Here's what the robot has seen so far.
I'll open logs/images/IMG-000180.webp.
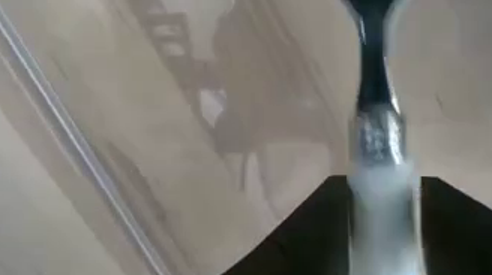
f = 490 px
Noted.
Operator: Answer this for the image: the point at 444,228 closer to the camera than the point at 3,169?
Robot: yes
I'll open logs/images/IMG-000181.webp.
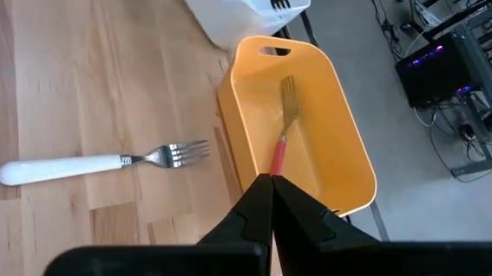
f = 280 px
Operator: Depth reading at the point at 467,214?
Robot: About 2392 mm.
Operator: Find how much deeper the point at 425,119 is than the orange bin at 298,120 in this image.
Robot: The point at 425,119 is 2191 mm farther back.
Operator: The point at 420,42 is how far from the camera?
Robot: It's roughly 2942 mm from the lens.
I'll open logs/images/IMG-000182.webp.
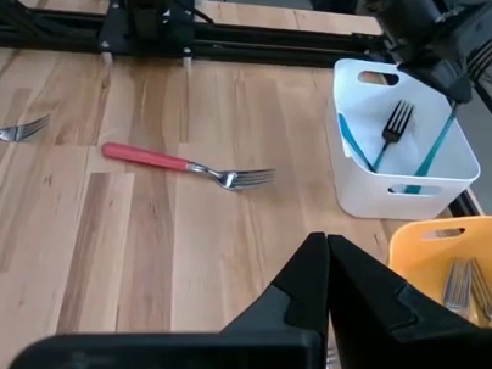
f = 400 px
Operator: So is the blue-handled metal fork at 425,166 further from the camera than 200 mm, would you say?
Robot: yes
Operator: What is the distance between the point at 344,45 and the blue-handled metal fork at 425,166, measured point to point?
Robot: About 277 mm apart.
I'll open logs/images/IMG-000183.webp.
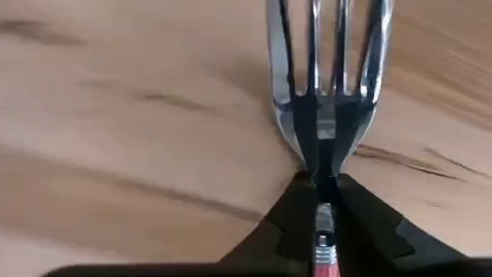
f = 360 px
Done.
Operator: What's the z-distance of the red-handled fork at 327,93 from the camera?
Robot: The depth is 89 mm.
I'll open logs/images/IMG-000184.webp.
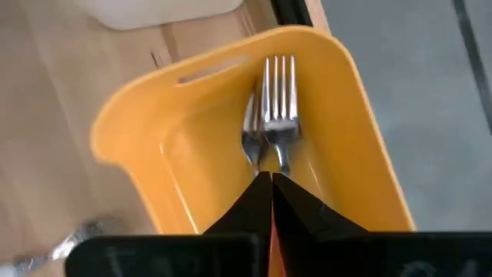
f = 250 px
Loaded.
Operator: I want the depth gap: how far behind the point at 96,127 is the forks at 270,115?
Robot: Looks like 64 mm.
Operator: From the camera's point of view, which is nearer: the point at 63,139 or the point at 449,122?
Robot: The point at 63,139 sits closer.
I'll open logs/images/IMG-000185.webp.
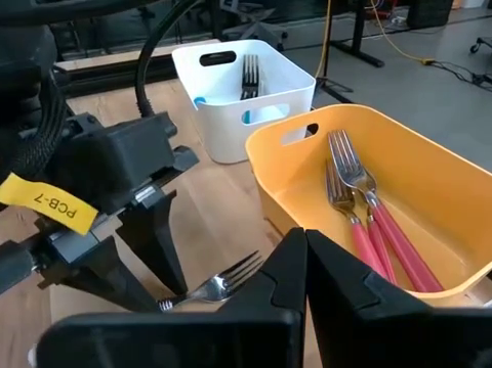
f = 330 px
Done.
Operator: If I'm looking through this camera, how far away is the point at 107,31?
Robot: The depth is 3406 mm.
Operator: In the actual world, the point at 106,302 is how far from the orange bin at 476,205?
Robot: Estimated: 302 mm.
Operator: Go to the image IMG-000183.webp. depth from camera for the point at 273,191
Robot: The depth is 116 mm.
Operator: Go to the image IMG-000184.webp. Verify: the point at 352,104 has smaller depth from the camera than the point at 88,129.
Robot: yes
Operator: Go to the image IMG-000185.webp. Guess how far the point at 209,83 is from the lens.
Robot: Around 512 mm.
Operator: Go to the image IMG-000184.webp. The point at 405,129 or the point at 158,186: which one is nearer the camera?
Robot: The point at 158,186, I think.
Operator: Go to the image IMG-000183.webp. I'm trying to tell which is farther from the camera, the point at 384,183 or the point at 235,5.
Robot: My answer is the point at 384,183.
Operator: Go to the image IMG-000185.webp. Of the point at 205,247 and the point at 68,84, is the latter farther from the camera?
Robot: yes
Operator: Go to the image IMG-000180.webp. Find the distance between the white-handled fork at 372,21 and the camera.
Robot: Around 87 mm.
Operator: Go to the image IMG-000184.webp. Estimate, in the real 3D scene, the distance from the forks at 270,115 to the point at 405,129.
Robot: 1175 mm
